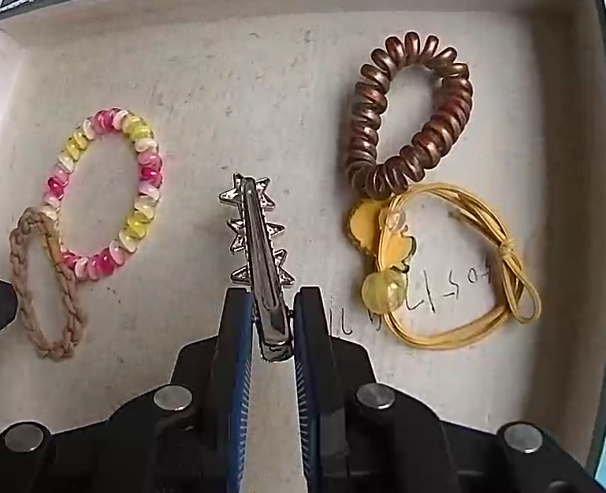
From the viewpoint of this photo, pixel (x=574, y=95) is one hundred forty-one millimetres away.
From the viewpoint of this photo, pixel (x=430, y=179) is one hundred fifty-three millimetres away.
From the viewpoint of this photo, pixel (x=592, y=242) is one hundred twenty-six millimetres away.
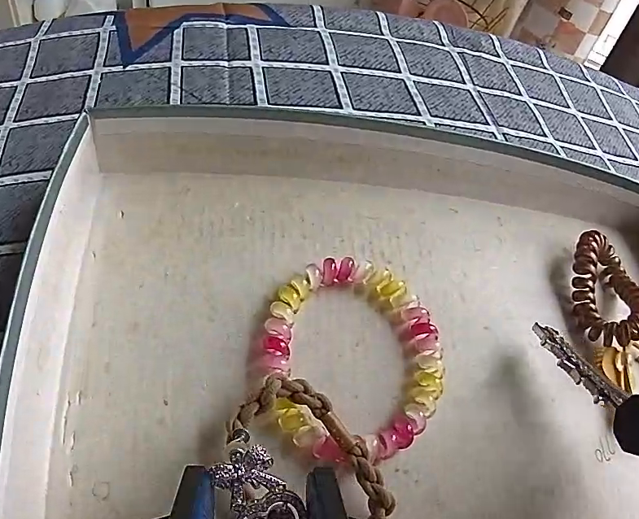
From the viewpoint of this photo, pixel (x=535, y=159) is two hundred nine millimetres away.
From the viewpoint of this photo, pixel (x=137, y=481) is one hundred thirty-two millimetres away.
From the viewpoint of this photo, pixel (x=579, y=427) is one hundred sixty-nine millimetres away.
